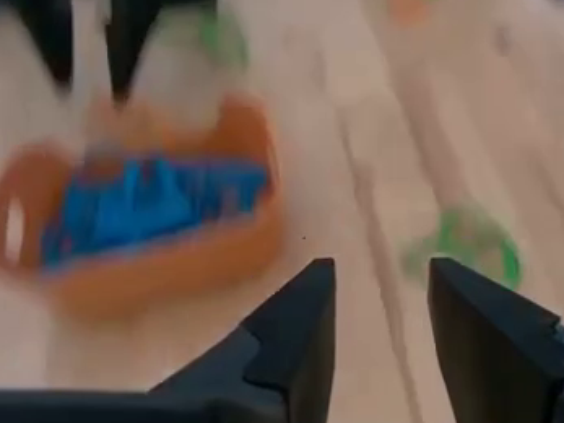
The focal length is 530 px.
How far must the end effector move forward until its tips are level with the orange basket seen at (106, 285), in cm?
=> 14.1 cm
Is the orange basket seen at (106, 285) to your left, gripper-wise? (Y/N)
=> Y
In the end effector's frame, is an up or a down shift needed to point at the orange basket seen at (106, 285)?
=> down
